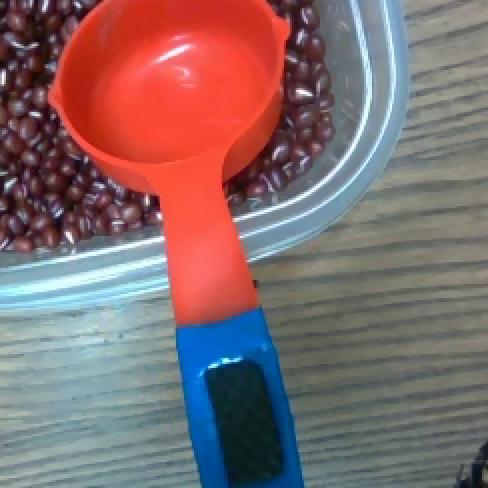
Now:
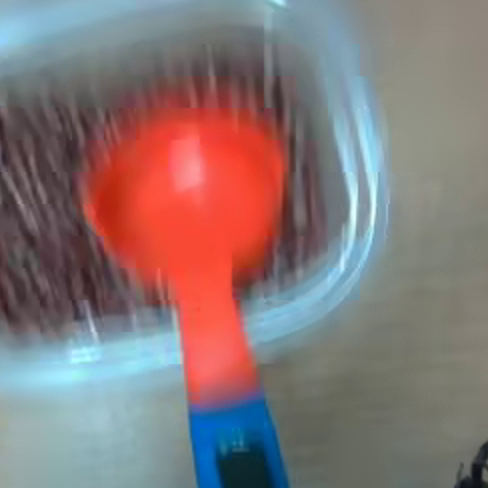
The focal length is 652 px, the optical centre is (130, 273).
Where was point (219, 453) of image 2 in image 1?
[210, 380]
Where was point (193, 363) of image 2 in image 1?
[181, 275]
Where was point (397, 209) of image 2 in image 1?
[414, 90]
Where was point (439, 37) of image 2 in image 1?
out of view
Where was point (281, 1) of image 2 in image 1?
out of view
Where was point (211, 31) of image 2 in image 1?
out of view
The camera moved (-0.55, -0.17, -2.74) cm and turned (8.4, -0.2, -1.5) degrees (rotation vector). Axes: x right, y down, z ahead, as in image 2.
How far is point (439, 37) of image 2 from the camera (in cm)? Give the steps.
Same point in image 1: out of view, so can't triangulate
Depth by eye ≈ 25.3 cm
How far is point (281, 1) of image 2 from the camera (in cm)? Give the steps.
Same point in image 1: out of view, so can't triangulate
Depth by eye ≈ 19.1 cm
